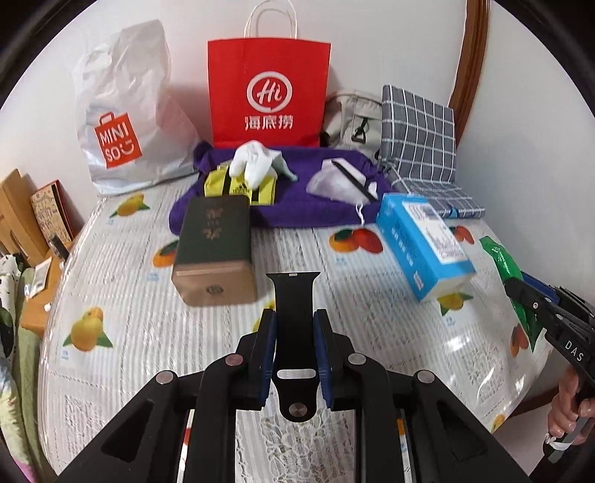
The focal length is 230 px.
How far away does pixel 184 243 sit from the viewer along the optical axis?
213 millimetres

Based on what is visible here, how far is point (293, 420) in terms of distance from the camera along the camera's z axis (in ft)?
0.356

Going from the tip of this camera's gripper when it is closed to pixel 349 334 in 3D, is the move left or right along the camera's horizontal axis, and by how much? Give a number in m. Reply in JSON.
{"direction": "right", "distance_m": 0.060}

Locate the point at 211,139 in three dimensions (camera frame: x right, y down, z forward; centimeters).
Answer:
(-18.7, -27.1, 44.7)

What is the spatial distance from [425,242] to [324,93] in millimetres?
345

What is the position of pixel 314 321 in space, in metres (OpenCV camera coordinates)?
(0.011, 0.034, 0.119)

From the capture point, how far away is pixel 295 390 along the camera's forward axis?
10.9 centimetres

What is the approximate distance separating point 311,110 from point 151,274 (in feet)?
1.345

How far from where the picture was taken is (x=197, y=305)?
234mm

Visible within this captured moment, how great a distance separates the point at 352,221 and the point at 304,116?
0.811 ft

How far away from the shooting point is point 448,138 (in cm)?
43.6

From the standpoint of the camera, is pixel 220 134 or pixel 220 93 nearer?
pixel 220 93

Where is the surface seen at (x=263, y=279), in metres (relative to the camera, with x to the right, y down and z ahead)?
(-0.036, 0.026, 0.269)

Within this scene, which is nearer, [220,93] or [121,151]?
[121,151]

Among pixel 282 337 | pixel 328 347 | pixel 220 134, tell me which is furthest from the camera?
pixel 220 134

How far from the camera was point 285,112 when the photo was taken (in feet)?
1.258

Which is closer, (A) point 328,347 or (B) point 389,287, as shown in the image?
(A) point 328,347

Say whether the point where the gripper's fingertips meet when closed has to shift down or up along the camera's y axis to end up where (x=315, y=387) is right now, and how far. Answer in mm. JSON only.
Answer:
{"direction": "down", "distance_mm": 36}

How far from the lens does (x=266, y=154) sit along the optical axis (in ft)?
1.069

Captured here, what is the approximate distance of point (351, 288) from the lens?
272mm

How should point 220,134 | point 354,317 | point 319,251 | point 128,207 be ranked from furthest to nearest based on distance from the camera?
point 220,134 → point 128,207 → point 319,251 → point 354,317

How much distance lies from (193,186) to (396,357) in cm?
35.6

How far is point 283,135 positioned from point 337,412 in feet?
1.542

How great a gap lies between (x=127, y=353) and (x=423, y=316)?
352 millimetres

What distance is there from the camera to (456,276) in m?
0.226

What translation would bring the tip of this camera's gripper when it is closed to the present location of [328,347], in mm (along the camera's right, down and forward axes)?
(15, 2, -43)

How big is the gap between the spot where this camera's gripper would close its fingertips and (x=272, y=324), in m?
0.026
